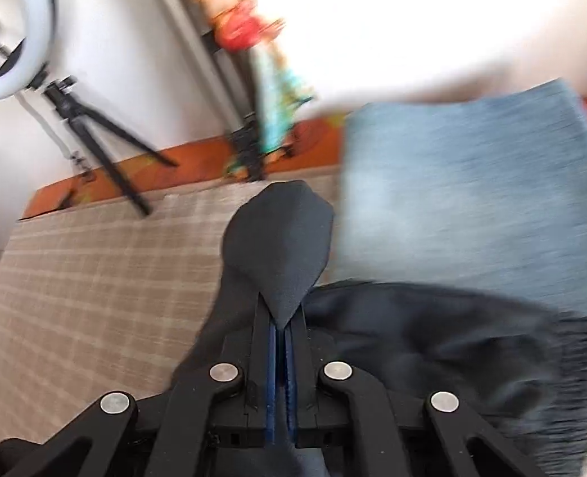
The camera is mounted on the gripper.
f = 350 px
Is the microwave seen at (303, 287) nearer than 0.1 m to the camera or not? I can't answer that: there isn't a microwave in the photo.
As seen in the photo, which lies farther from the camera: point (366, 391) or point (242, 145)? Point (242, 145).
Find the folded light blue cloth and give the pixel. (479, 203)
